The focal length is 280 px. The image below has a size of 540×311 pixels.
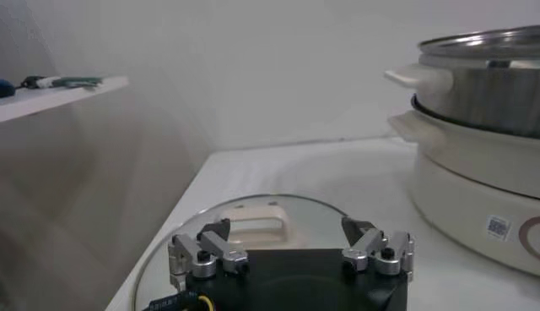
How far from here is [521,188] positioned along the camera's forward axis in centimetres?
25.0

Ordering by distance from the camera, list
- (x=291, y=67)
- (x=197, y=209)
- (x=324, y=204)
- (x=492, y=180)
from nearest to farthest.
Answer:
(x=492, y=180), (x=324, y=204), (x=197, y=209), (x=291, y=67)

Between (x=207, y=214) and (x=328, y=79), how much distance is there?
15.35 inches

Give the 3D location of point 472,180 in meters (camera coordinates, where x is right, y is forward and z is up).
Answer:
(0.209, 0.287, -0.023)

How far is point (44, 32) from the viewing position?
61.1 centimetres

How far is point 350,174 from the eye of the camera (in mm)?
515

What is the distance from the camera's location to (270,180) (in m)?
0.53

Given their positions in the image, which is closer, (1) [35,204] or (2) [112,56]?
(2) [112,56]

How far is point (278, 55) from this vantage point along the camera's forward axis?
0.60m

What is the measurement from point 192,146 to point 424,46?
54.4cm

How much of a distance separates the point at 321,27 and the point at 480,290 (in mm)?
514

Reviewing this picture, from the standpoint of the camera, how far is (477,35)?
0.40 meters

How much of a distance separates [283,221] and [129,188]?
23.56 inches

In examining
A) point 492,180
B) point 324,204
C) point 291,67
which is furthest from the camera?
point 291,67

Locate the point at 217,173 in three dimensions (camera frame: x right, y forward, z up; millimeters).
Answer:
(-116, 583, -32)

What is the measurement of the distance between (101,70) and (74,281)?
717mm

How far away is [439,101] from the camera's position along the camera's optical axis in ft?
0.97

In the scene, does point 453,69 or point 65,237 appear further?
point 65,237

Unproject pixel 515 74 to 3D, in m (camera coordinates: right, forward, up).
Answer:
(0.199, 0.224, 0.068)

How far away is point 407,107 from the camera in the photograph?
63.1 centimetres

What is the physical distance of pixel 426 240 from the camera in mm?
338

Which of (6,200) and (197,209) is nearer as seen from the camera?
(197,209)

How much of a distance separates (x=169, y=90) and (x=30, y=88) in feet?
0.82
